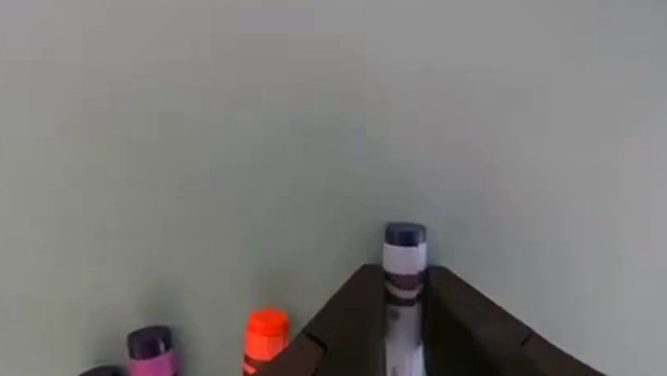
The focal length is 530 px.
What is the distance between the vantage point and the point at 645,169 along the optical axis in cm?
9.2

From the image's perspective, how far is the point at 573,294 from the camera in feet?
0.313

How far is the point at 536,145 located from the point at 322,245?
0.041 metres

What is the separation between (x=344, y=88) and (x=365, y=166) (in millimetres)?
14

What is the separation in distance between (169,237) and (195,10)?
3.8 cm

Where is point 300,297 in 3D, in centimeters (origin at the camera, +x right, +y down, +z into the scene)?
(-0.6, 1.9, 9.2)

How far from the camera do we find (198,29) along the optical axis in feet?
0.283

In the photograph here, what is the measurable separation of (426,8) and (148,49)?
0.046 metres

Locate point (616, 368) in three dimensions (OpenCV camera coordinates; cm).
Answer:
(5.4, 3.5, 9.8)

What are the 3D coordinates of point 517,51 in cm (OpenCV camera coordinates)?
(3.1, -2.3, 8.9)

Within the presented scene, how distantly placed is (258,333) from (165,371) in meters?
0.017

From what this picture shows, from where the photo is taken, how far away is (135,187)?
0.293 ft

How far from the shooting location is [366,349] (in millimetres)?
69

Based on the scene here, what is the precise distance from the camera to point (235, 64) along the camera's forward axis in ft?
0.286

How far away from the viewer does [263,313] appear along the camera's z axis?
0.306ft

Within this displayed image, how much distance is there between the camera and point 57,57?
86mm

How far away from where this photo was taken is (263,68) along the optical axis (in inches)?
3.45

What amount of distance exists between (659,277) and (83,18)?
0.364 feet
